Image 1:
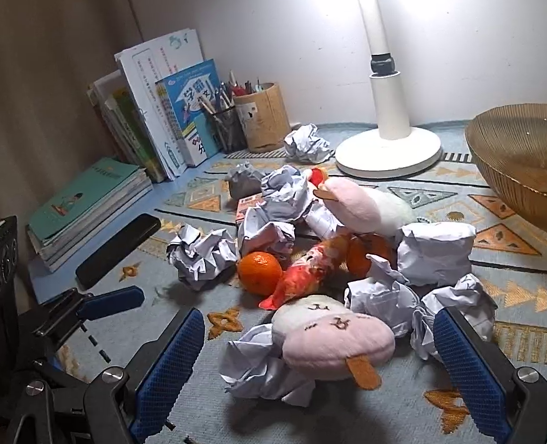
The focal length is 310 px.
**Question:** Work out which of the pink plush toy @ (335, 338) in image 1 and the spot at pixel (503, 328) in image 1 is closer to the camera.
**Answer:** pink plush toy @ (335, 338) in image 1

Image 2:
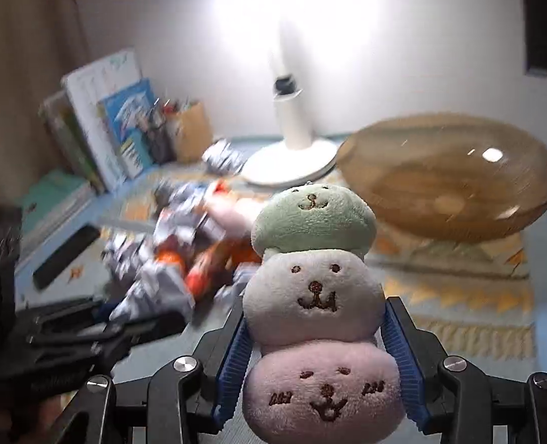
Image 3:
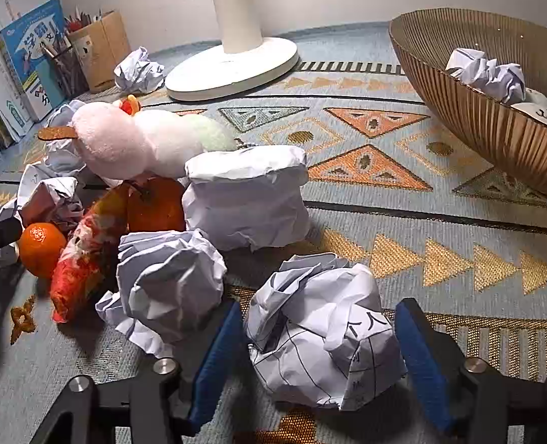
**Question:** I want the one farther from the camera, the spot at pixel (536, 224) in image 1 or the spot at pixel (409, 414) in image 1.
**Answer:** spot at pixel (536, 224) in image 1

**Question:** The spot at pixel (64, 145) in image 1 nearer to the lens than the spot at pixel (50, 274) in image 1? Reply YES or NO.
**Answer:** NO.

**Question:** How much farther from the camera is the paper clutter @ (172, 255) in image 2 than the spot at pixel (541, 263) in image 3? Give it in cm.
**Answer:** 22.5

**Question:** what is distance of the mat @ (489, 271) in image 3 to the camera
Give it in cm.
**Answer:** 12.4

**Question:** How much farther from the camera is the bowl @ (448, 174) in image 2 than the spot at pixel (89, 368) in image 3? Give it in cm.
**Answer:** 23.7

